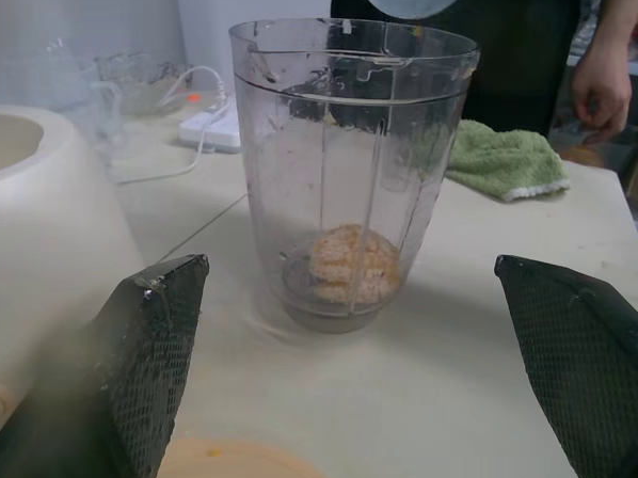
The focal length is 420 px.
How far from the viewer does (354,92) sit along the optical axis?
179 millimetres

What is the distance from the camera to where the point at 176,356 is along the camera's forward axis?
0.078 m

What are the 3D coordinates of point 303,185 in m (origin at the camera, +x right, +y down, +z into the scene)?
(-0.008, -0.027, 0.210)

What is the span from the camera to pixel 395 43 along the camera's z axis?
0.869ft

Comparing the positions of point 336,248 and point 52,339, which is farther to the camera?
point 336,248

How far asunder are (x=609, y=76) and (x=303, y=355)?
1.891ft

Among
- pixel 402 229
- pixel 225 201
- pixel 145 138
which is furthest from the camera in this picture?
pixel 145 138

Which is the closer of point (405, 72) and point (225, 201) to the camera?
point (405, 72)

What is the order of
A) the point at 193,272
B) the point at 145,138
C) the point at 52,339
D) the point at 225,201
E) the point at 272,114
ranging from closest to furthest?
1. the point at 193,272
2. the point at 52,339
3. the point at 272,114
4. the point at 225,201
5. the point at 145,138

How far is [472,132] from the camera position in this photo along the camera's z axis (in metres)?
0.535

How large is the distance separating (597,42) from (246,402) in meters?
0.648

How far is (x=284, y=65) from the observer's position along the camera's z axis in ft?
0.585

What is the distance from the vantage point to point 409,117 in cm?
19.2

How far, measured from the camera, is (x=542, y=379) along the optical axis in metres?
0.081

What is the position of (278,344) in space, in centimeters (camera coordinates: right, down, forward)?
(-2.6, 6.7, 26.8)

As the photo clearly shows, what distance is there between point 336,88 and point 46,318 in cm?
14.3

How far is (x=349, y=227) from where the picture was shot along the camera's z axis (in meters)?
0.227

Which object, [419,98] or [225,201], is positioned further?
[225,201]

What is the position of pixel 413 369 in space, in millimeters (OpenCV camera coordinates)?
(57, 79, 254)

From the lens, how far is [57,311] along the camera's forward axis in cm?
14.7

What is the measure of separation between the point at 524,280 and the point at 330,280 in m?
0.165

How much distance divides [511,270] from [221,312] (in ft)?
0.756

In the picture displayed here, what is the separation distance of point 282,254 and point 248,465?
111 mm
